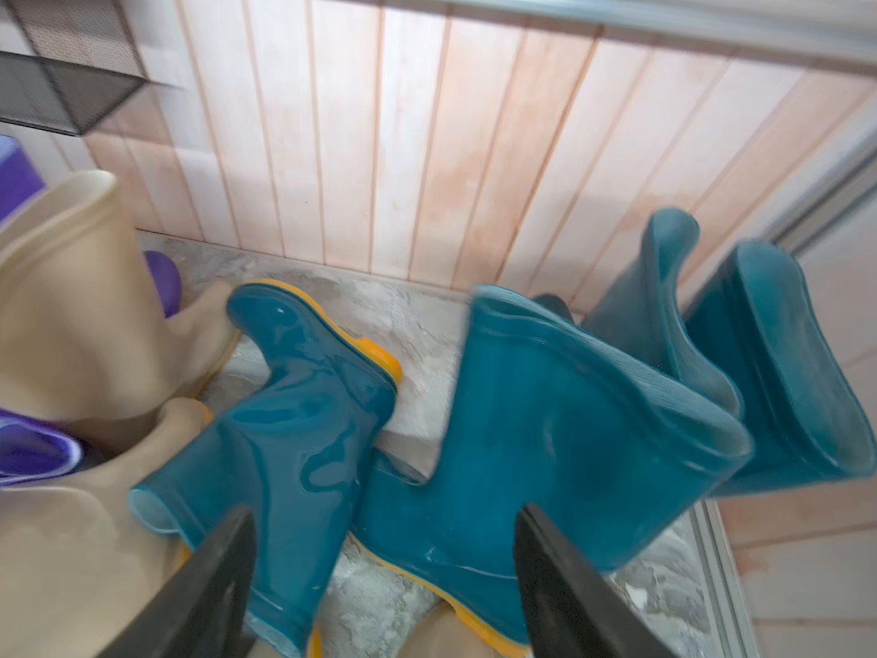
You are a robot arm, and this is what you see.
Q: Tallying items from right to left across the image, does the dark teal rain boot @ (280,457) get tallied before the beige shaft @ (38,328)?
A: Yes.
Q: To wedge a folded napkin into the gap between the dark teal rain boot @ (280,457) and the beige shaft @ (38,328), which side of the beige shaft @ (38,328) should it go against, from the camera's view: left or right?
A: Right.
